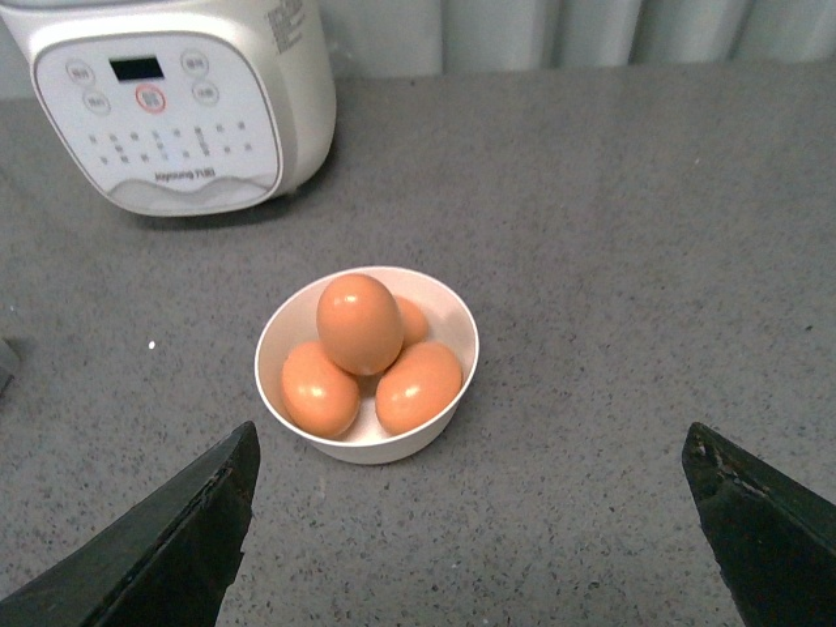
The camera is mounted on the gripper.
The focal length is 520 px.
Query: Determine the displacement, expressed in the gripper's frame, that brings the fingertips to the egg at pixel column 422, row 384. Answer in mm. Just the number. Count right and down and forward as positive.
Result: [-7, 90, 136]
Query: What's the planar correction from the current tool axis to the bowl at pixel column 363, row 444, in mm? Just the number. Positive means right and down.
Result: [-34, 102]
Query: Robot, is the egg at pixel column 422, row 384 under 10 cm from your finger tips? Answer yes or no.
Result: no
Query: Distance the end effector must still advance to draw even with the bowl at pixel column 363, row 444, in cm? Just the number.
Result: 10.5
